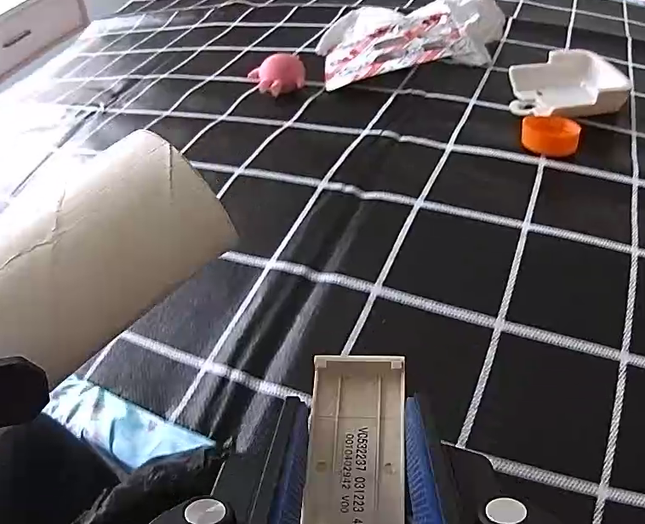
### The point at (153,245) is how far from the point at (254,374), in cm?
7.2 centimetres.

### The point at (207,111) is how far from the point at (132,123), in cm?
5.6 centimetres.

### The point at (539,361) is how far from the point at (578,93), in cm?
19.2 centimetres.

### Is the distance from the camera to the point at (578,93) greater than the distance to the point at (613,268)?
Yes.

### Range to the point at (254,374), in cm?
18.1 centimetres.

